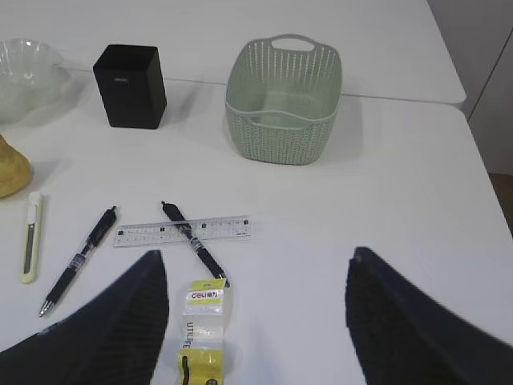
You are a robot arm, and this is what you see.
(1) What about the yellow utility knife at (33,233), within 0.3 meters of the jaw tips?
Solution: nope
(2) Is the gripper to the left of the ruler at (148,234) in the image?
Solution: nope
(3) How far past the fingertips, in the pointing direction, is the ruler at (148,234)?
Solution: 11.9 inches
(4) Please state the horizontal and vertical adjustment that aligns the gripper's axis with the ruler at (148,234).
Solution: left: 4.7 inches, then down: 7.2 inches
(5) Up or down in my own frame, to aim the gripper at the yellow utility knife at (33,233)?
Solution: down
